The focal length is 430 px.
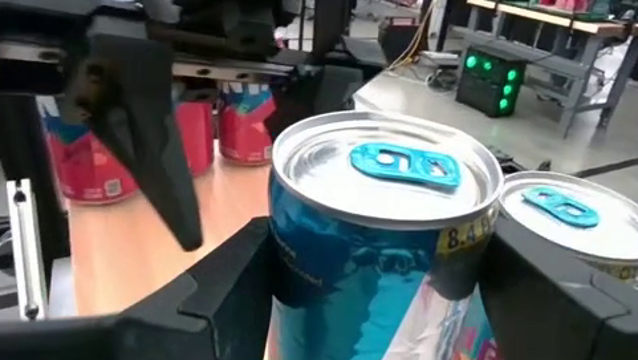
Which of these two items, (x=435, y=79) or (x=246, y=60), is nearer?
(x=246, y=60)

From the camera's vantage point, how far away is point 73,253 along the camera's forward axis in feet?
0.98

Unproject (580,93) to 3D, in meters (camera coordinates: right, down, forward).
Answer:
(1.949, -0.643, 3.092)

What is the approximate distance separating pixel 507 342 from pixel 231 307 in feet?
0.20

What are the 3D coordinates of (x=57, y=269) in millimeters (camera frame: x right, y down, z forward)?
(-284, 96, 474)

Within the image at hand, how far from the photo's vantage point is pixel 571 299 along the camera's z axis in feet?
0.23

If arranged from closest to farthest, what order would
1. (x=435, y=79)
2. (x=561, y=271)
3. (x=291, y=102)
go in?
(x=561, y=271)
(x=291, y=102)
(x=435, y=79)

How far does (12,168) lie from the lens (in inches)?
16.73

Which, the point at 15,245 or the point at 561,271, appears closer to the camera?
the point at 561,271

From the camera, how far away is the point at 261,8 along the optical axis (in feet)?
0.61

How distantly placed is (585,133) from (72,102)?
11.992 feet

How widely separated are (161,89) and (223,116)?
0.787ft

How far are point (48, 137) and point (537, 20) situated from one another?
3693 millimetres

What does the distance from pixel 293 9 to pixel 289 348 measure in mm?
156

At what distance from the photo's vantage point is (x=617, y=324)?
0.205 ft

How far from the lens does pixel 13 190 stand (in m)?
0.43

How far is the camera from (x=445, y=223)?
8.1 centimetres

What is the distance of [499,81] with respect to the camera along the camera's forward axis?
10.590ft

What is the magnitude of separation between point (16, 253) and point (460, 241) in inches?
18.47

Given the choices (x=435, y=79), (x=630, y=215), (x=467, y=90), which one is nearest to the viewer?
(x=630, y=215)

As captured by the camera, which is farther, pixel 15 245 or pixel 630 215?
pixel 15 245

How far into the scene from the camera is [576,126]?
3.25m

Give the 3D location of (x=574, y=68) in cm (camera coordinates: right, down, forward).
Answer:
(188.4, -82.1, 305.0)
